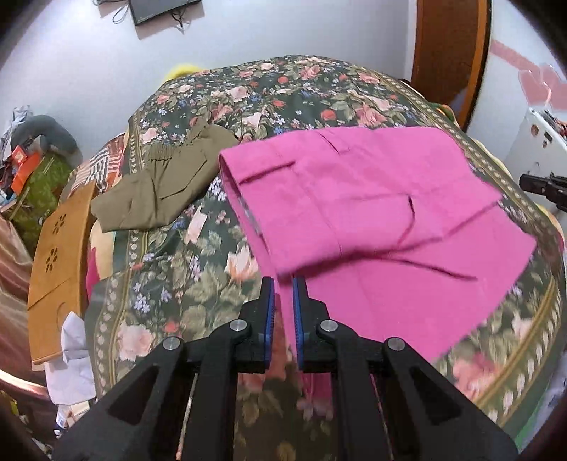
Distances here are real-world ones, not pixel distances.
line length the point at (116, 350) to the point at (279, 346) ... 21.2cm
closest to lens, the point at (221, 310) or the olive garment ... the point at (221, 310)
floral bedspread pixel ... (198, 277)
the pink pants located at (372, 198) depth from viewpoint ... 16.1cm
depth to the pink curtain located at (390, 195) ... not in frame
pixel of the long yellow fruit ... not in view
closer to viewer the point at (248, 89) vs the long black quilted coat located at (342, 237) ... not in frame
